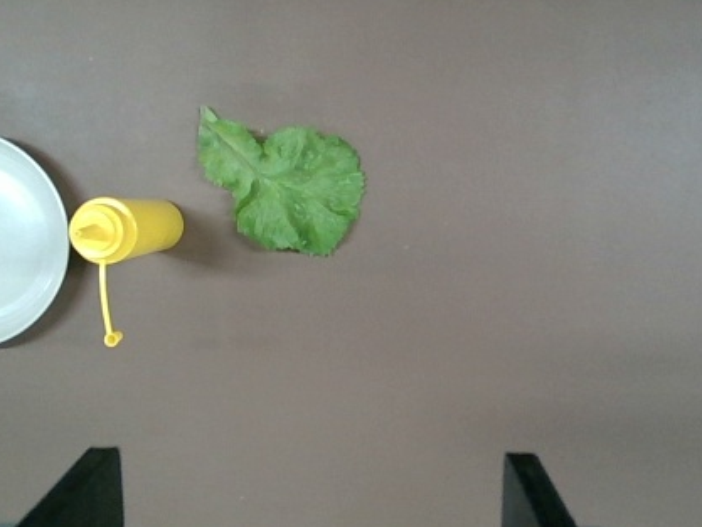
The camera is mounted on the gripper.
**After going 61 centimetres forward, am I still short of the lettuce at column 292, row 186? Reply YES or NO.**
NO.

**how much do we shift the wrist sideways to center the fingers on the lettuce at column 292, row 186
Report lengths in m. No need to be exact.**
0.05 metres left.

